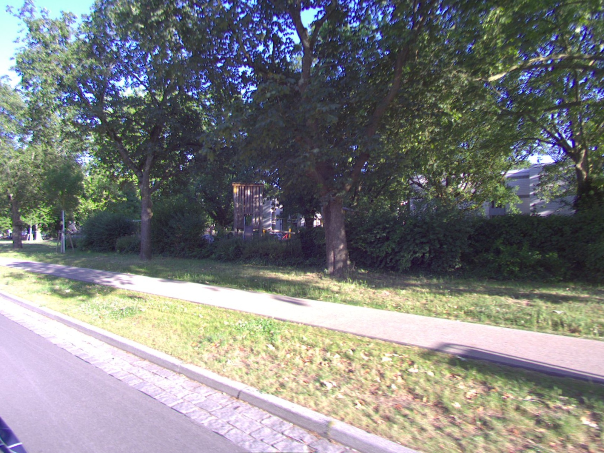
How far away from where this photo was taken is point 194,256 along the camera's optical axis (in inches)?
620

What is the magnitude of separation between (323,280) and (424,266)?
8.95 feet

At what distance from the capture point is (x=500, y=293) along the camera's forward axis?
7024 mm

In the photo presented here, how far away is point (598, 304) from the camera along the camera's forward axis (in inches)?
236

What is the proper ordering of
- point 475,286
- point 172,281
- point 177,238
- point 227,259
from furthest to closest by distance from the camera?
1. point 177,238
2. point 227,259
3. point 172,281
4. point 475,286

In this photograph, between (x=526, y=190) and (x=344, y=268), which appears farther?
(x=526, y=190)

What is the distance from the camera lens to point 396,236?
9773mm

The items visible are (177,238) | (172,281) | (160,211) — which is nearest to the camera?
(172,281)

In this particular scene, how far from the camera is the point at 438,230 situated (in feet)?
31.2

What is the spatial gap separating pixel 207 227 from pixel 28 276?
22.7ft

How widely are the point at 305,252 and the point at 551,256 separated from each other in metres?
7.39

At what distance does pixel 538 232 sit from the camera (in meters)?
9.28

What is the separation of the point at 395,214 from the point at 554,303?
14.9 feet

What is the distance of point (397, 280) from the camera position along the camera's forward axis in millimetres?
8947

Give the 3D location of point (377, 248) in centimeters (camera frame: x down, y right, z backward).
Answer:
(57, 198, -999)

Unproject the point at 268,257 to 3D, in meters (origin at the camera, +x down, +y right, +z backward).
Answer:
(1.06, -1.17, -13.16)

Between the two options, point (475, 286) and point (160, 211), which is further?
point (160, 211)

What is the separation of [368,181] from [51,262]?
1658 cm

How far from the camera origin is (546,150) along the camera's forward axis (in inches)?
1661

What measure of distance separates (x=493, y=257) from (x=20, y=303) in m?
10.5

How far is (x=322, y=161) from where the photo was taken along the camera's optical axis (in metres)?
9.82

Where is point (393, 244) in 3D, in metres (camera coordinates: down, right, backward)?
(0.43, 2.28, -9.60)

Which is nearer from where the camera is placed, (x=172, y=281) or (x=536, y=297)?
(x=536, y=297)
